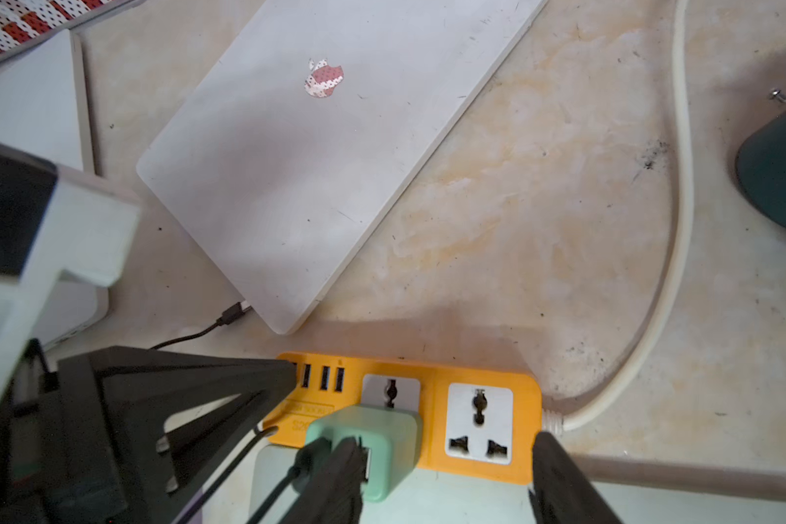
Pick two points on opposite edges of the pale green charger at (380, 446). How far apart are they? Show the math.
Real size ≈ 4.2 cm
Opposite edges: (341, 409), (409, 474)
Size in the image = √((409 - 341)² + (474 - 409)²) = 94 px
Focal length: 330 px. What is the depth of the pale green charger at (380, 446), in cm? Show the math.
Depth = focal length · real size / size in the image = 330 · 4.2 / 94 = 14.7 cm
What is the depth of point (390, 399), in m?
0.19
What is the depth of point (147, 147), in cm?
30.4
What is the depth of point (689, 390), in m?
0.18
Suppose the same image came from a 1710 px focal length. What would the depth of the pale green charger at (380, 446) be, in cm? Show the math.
Depth = focal length · real size / size in the image = 1710 · 4.2 / 94 = 76.4 cm
